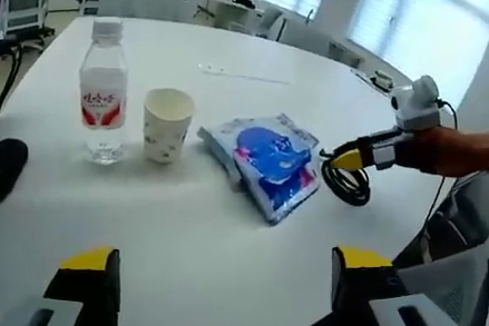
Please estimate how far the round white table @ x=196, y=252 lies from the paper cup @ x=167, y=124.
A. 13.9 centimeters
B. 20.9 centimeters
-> A. 13.9 centimeters
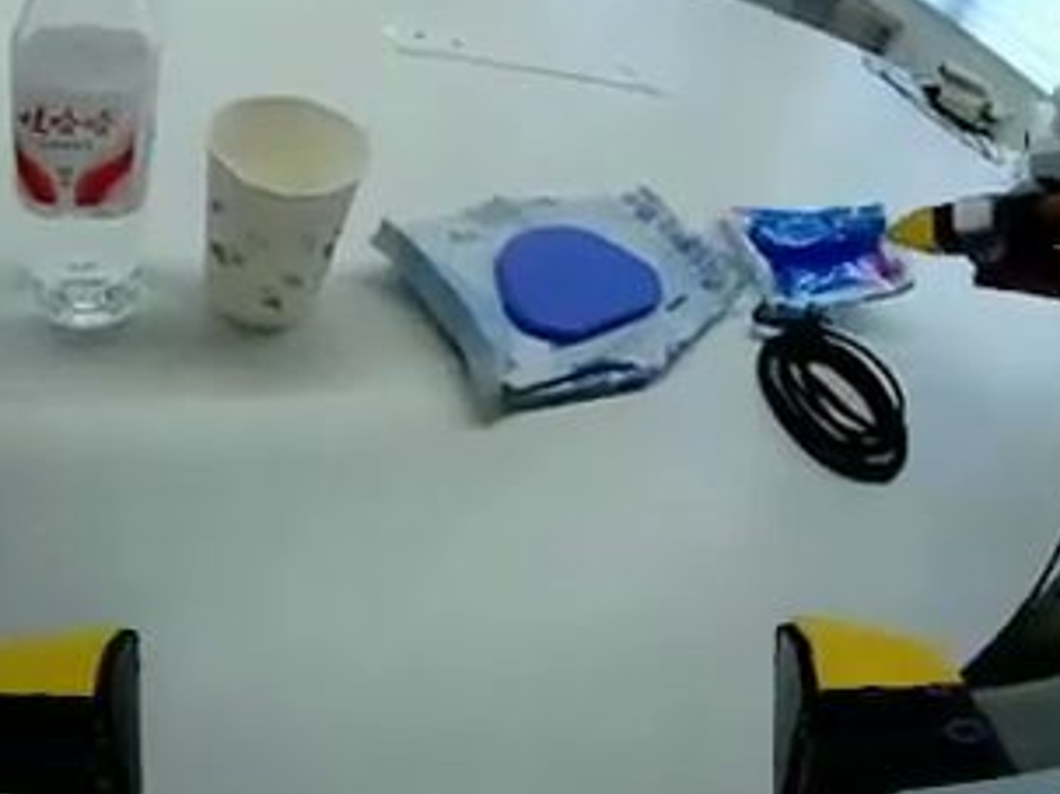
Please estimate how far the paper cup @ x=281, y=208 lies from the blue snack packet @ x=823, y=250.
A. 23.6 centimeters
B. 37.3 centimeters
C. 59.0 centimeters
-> B. 37.3 centimeters
